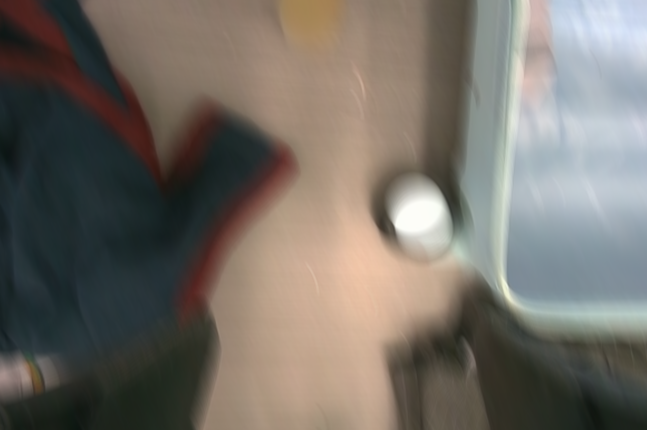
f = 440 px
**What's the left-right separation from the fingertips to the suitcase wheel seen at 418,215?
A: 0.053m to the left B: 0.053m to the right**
B

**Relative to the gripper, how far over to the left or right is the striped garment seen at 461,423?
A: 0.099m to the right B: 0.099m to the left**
A

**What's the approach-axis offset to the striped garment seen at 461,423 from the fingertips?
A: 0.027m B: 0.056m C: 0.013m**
B

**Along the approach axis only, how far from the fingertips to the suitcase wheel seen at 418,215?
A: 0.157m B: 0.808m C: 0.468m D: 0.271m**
A

